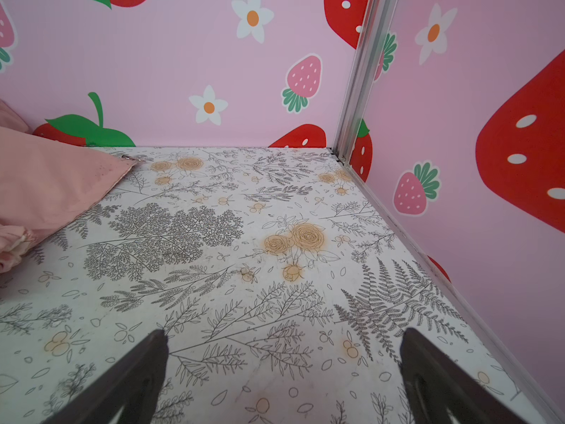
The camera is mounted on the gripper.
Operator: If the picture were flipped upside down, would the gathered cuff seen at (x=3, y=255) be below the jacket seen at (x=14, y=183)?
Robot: no
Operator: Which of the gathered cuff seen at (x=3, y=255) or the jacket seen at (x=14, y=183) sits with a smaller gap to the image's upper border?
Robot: the jacket
